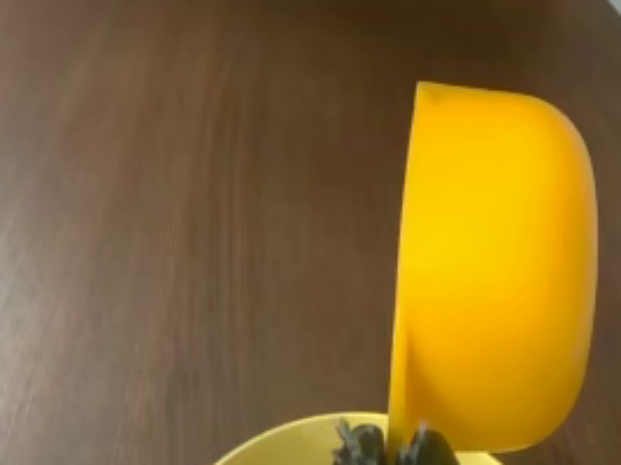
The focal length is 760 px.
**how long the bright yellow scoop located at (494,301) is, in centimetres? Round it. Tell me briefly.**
Somewhere around 6 centimeters.

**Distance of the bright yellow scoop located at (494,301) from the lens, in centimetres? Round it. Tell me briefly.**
Its depth is about 11 centimeters.

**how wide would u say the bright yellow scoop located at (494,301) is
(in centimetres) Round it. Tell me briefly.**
I'd put it at 3 centimeters.

